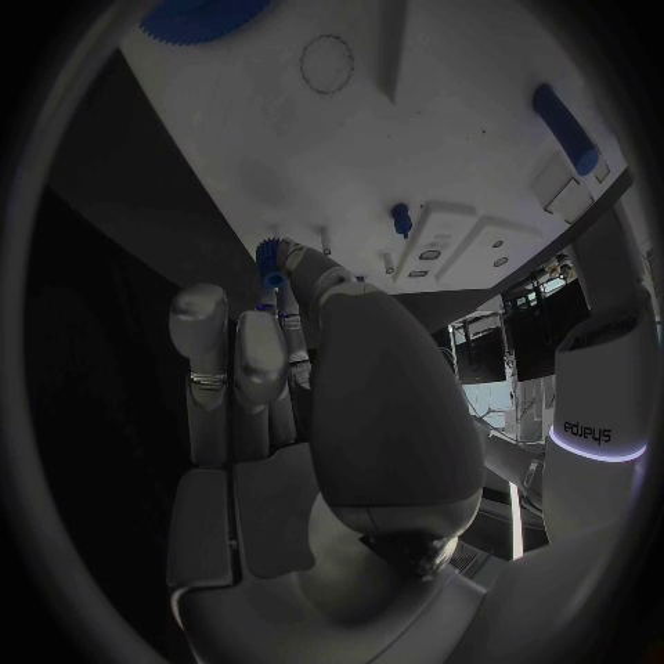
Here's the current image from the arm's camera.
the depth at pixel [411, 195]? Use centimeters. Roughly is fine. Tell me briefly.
Pixel [411, 195] appears at a camera distance of 12 cm.

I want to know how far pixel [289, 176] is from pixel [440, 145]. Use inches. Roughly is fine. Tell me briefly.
Pixel [289, 176] and pixel [440, 145] are 4 in apart.

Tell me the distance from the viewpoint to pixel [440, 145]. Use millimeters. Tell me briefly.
From the lens, pixel [440, 145] is about 79 mm away.

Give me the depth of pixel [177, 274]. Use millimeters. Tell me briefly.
Measured from the camera, pixel [177, 274] is 176 mm away.

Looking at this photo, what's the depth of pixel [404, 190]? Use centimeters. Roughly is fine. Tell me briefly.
The camera sees pixel [404, 190] at a depth of 11 cm.

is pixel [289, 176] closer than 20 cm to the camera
yes

